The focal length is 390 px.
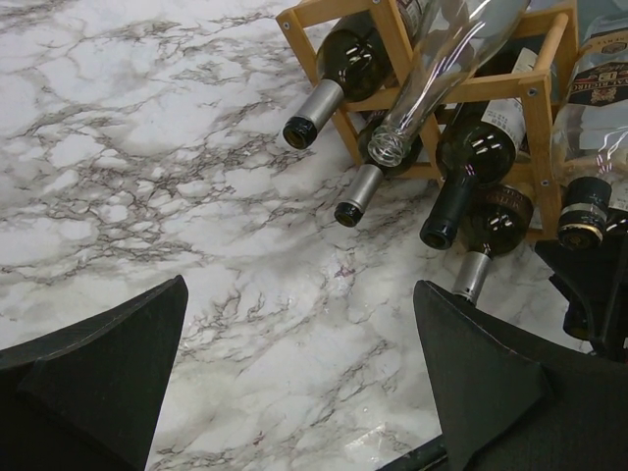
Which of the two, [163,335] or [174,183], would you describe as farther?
[174,183]

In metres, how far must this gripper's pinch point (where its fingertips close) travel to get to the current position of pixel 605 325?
0.256

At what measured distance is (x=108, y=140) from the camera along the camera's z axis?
46.6 centimetres

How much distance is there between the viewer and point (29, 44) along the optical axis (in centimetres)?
49.1

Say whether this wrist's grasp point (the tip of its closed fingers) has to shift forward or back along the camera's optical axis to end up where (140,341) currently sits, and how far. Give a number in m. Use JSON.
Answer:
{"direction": "back", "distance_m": 0.039}

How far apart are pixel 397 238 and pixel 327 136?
173mm

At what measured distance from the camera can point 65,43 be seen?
1.648ft

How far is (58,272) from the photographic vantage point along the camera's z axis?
402mm

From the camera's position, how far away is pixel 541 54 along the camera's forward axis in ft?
1.087

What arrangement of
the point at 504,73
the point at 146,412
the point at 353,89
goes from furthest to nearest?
the point at 504,73
the point at 353,89
the point at 146,412

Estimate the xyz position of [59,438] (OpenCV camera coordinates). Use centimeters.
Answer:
(-5.2, 4.0, 7.6)

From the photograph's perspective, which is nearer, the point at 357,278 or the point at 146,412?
the point at 146,412

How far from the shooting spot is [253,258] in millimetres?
453

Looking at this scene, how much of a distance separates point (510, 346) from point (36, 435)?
0.096m

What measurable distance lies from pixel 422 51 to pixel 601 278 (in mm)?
241

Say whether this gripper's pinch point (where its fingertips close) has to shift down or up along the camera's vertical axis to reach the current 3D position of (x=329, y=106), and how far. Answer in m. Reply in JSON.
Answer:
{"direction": "up", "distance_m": 0.141}

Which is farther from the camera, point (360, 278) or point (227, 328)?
point (360, 278)

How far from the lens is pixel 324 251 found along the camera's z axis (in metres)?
0.475

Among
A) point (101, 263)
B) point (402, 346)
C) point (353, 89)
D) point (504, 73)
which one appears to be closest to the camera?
point (353, 89)

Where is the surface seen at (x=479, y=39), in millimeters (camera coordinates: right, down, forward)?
(131, -162, 308)

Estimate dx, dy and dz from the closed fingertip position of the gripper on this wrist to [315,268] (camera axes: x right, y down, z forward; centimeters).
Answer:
(0.5, 1.5, 31.5)

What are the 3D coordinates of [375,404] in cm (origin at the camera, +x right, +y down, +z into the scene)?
(6.4, 18.2, 42.3)

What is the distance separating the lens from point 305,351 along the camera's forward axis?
427 mm

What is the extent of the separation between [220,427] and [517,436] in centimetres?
36.9

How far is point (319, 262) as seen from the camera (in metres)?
0.468

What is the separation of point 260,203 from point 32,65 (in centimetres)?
33.8

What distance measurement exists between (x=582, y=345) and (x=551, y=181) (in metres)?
0.274
